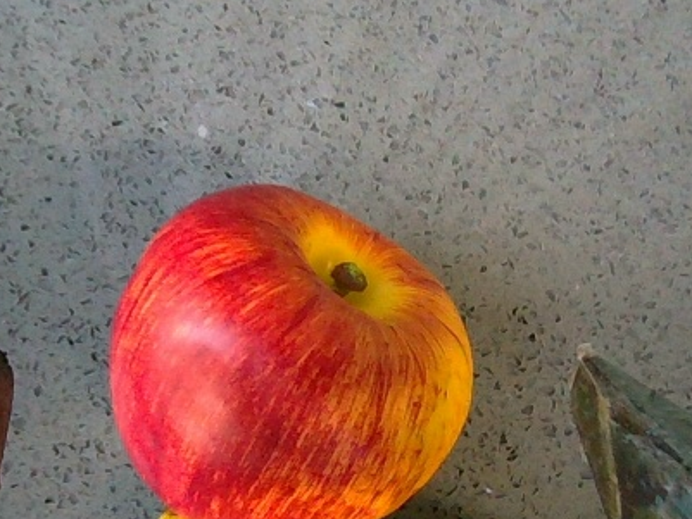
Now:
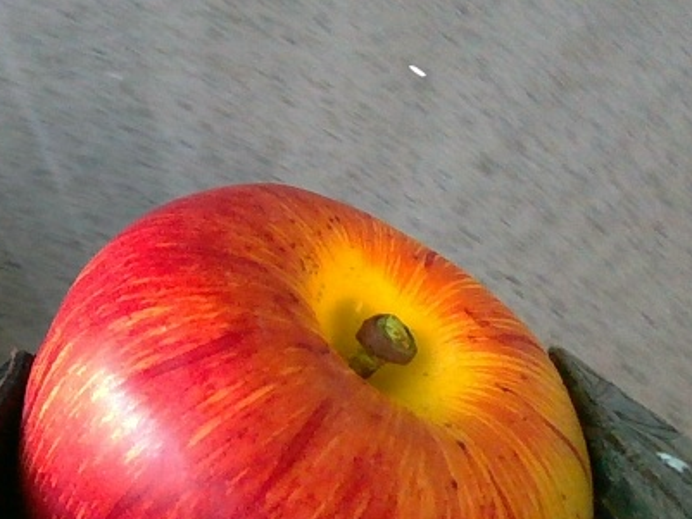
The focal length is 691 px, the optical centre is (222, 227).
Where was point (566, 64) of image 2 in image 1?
out of view
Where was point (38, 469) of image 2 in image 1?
on the gripper
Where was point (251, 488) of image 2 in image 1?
moved
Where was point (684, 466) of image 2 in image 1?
on the gripper
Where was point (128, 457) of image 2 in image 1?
moved
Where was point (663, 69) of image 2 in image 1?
out of view
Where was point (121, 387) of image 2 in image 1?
moved
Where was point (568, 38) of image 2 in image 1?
out of view
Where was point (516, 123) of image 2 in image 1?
out of view
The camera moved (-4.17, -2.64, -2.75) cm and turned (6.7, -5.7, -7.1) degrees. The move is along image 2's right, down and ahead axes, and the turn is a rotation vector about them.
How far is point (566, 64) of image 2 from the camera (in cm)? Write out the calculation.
Same point in image 1: out of view, so can't triangulate
Estimated depth ≈ 28.2 cm
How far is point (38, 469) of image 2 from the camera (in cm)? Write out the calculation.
Same point in image 1: it moves with the camera, so can't triangulate
Estimated depth ≈ 7.5 cm
